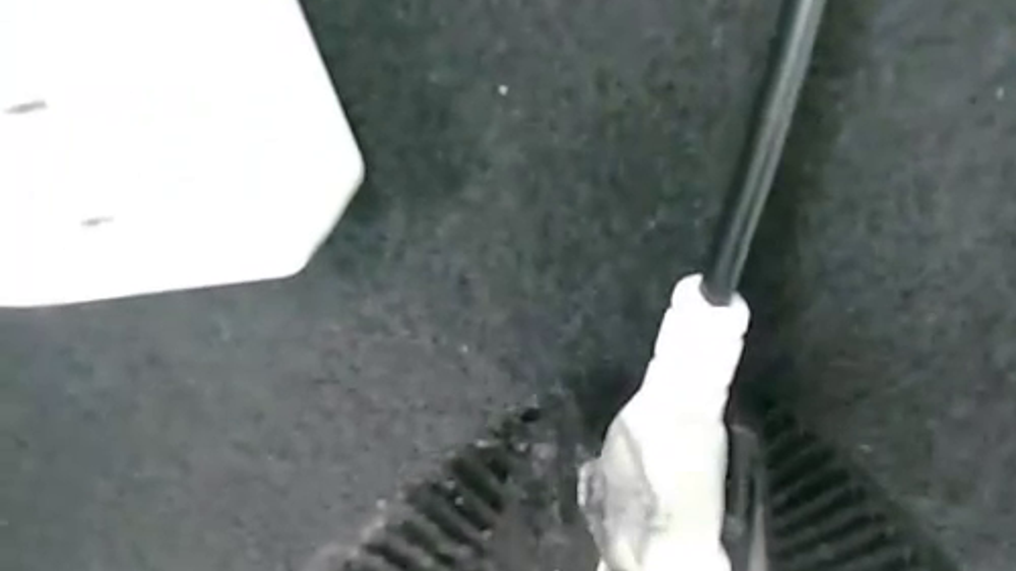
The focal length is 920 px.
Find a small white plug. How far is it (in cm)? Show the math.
Location: (653, 504)
Edge pixels: (593, 459), (727, 468)
Apparent span = √((727 - 593)² + (468 - 459)²) = 134 px
Real span ≈ 1.7 cm
Distance from the camera = focal length × real span / apparent span = 920 × 1.7 / 134 = 11.7 cm
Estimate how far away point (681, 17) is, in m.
0.09
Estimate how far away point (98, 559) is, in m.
0.15
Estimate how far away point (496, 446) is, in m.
0.11
